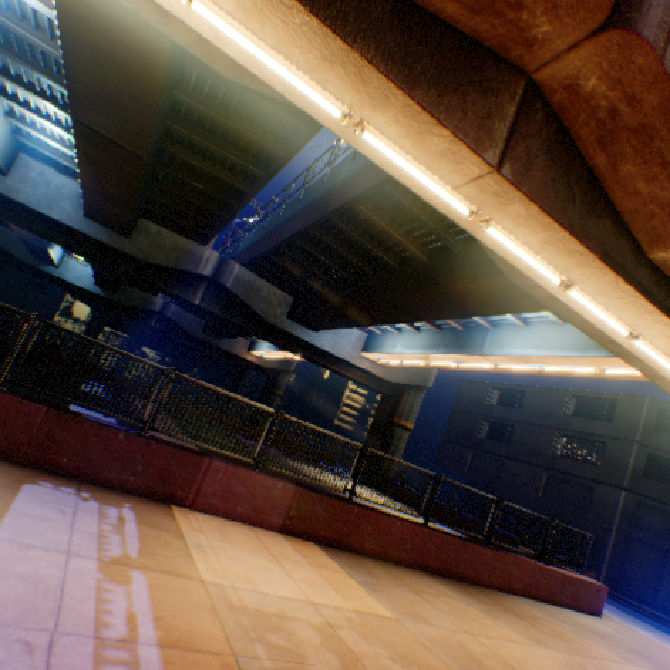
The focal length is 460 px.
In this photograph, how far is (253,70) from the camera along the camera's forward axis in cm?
623

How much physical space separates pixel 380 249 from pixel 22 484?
13576mm

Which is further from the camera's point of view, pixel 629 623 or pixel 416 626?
pixel 629 623

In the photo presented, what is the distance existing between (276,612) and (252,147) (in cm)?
1310

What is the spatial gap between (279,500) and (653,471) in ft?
93.0

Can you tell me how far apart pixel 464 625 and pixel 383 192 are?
10838 millimetres

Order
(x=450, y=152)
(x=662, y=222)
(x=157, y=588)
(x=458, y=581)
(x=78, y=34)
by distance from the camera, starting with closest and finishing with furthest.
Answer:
(x=157, y=588) < (x=450, y=152) < (x=662, y=222) < (x=78, y=34) < (x=458, y=581)

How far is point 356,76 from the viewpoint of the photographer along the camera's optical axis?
5.63m

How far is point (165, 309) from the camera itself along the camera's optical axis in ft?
159

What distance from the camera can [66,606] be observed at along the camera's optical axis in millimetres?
3746

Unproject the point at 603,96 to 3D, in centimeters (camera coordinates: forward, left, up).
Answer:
(616, -360, 317)

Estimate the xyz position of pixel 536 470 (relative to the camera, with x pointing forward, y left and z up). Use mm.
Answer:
(32395, -14691, -9881)

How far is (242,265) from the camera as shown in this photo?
25841 millimetres

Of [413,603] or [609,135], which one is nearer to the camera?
[609,135]

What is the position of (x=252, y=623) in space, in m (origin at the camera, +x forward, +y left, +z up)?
(4.66, 0.86, -3.03)

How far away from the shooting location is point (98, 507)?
21.1 ft

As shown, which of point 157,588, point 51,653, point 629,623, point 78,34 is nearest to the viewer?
point 51,653

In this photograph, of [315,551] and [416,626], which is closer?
[416,626]

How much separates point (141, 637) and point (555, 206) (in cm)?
723

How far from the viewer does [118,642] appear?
139 inches

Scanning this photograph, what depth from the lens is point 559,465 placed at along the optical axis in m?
31.1

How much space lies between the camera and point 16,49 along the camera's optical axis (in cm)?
1370

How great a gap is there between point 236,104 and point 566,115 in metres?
8.75
